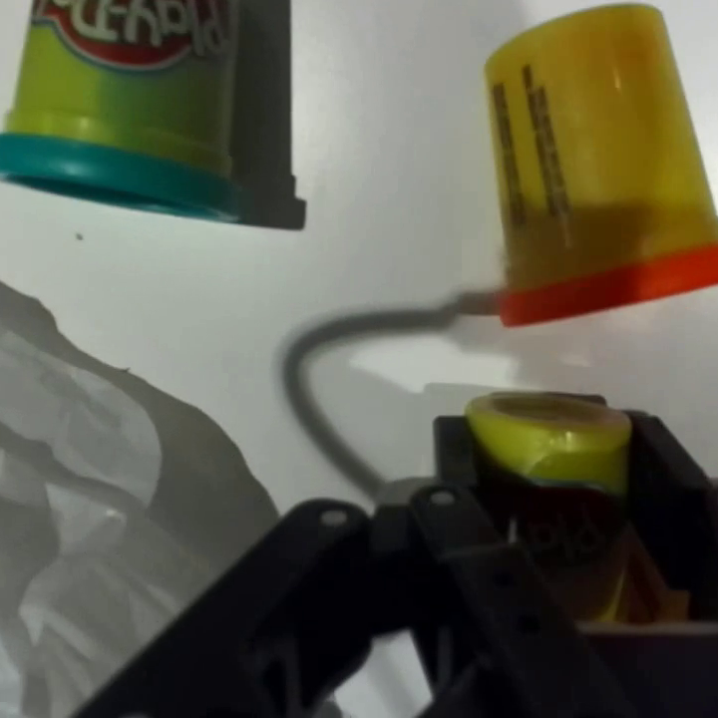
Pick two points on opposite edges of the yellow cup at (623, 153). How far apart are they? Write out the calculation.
Real size ~ 3.8 cm
Endpoints: (498, 179), (696, 139)
Size in the image = sqrt((696 - 498)**2 + (179 - 139)**2) = 202 px
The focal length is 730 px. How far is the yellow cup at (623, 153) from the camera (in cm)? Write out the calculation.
Distance = focal length * real size / size in the image = 730 * 3.8 / 202 = 13.7 cm
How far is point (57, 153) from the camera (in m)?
0.132
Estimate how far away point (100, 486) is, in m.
0.170
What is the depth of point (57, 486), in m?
0.164
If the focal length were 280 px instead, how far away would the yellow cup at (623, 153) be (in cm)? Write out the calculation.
Distance = focal length * real size / size in the image = 280 * 3.8 / 202 = 5.3 cm
